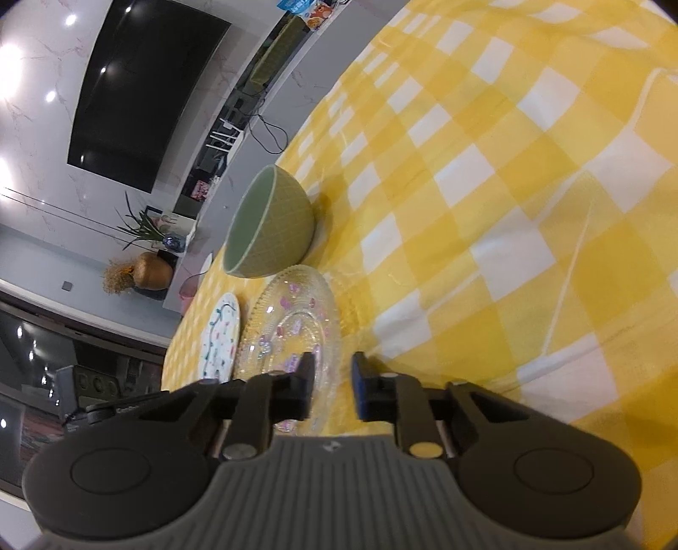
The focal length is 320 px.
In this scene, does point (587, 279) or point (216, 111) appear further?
point (216, 111)

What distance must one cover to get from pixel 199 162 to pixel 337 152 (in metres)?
1.86

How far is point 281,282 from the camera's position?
0.834 ft

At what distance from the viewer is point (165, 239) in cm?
205.7

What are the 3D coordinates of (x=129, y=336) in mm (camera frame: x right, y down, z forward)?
(-1833, 454, 2396)

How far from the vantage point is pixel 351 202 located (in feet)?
0.74

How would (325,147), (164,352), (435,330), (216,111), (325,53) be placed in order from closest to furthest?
(435,330) < (325,147) < (325,53) < (216,111) < (164,352)

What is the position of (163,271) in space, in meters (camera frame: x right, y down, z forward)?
(-1.399, -0.114, 2.329)

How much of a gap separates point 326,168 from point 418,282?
171 millimetres

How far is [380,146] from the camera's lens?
21.6 centimetres

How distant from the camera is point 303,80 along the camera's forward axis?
49.39 inches

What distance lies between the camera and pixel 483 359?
111 millimetres

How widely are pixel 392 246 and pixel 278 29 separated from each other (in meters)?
1.66

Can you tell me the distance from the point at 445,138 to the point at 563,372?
0.14 m

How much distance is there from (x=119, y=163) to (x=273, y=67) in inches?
43.48

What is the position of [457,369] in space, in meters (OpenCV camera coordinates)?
(0.050, 0.034, 0.120)

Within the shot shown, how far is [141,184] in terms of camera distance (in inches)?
67.55

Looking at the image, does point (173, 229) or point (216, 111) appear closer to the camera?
point (216, 111)

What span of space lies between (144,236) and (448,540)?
2.50 m

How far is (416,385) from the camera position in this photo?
0.09 meters

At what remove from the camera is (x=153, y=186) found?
1.83 m

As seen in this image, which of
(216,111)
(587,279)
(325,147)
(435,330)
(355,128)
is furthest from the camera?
(216,111)

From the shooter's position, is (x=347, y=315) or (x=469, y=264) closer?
(x=469, y=264)
